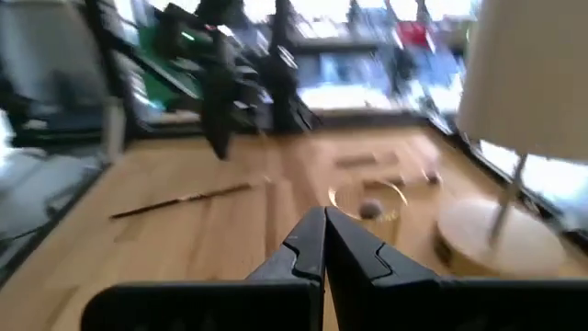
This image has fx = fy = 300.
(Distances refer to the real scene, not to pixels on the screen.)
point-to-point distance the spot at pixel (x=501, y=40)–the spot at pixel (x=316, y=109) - 58 centimeters.
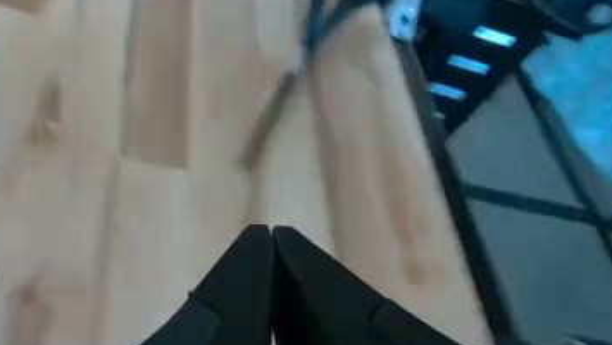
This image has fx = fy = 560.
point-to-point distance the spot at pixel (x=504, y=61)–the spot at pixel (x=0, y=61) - 57 centimeters.
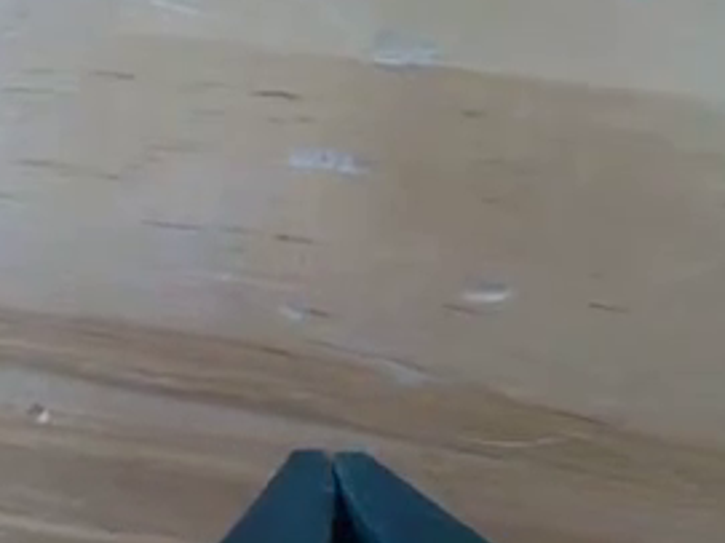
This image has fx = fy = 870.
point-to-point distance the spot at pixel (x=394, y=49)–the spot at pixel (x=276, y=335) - 3 centimeters.
